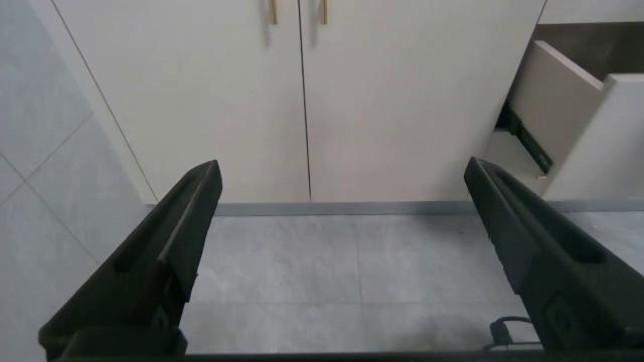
Could you estimate how far the cabinet doors located at (297, 91) is from the camera in centimeters? No need to be exact. -> Looks like 67 centimeters.
What is the depth value of the spot at pixel (217, 249) in centimeters? No need to be exact. -> Estimated at 95 centimeters.
What is the range offset of the spot at pixel (407, 315) behind the spot at pixel (484, 93) in centimeters? No need to be exact. -> Approximately 12 centimeters.
